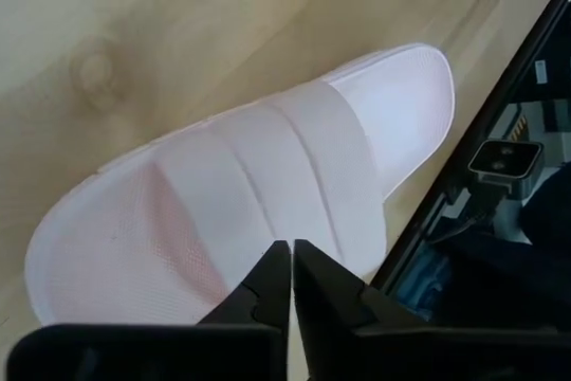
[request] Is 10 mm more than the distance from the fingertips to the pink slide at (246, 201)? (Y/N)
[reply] N
